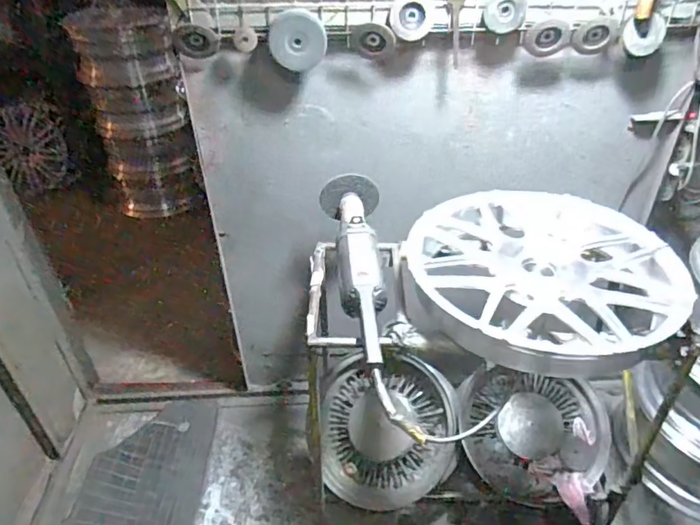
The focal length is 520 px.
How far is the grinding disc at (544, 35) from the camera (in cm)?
108.8
